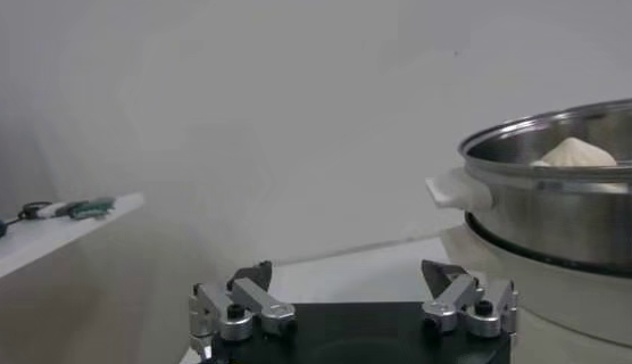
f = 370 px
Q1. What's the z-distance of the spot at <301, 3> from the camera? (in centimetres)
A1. The depth is 63.3 cm.

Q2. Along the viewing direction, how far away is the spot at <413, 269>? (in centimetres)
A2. It's about 60.8 cm away.

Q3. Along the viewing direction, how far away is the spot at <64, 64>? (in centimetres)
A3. 68.7 cm from the camera.

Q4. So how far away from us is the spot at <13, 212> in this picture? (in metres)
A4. Roughly 0.762 m.

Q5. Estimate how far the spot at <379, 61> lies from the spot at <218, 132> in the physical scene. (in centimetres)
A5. ~31.6 cm

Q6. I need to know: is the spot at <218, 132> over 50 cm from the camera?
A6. Yes.

